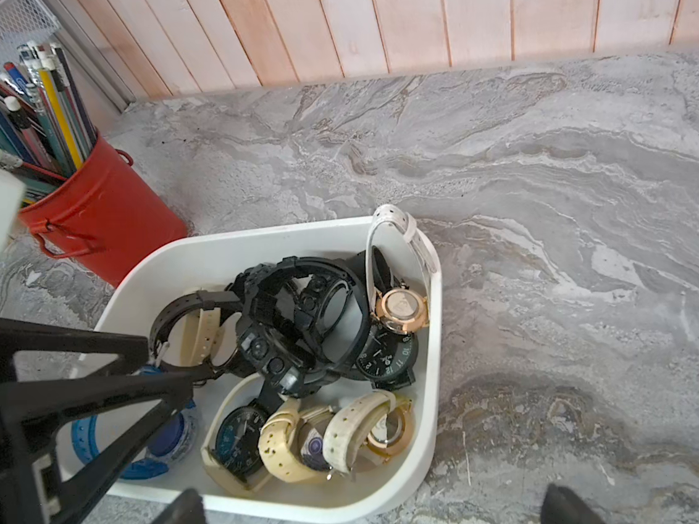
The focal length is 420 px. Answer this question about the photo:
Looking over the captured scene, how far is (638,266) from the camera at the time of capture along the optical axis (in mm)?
257

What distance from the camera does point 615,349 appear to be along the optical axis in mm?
235

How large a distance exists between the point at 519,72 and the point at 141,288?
392 millimetres

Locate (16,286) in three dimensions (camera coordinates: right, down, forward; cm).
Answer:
(-39.1, 2.8, 51.9)

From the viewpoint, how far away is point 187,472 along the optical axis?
0.284 meters

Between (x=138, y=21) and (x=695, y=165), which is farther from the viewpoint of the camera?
(x=138, y=21)

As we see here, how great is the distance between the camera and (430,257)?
9.34 inches

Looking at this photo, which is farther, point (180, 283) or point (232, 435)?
point (180, 283)

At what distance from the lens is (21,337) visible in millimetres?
195

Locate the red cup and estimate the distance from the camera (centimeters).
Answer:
[104, 218], 36.9 centimeters

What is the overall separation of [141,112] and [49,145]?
37.6cm

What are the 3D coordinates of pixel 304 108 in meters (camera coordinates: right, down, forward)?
(-0.054, -0.174, 0.517)

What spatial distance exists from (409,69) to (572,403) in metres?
0.390

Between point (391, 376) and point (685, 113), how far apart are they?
304 mm

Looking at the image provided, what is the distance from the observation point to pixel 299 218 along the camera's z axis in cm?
40.7

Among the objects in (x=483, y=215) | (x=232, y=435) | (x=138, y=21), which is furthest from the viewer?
(x=138, y=21)

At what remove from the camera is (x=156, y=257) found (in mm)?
331

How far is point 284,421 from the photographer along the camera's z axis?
21.6cm
